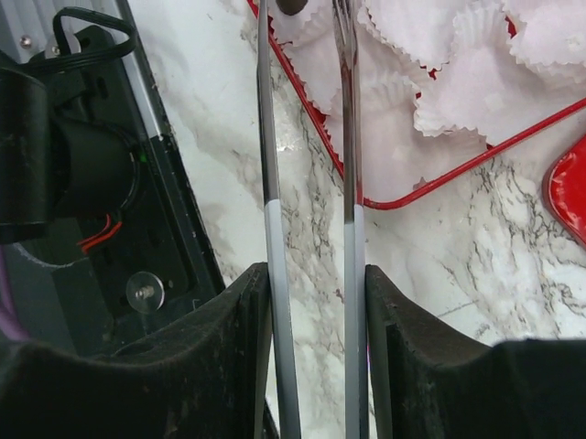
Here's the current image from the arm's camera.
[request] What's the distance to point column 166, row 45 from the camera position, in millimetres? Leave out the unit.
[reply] 282
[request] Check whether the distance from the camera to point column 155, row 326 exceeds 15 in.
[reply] No
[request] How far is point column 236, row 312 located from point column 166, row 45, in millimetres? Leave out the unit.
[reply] 245
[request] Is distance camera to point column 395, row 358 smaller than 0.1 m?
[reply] Yes
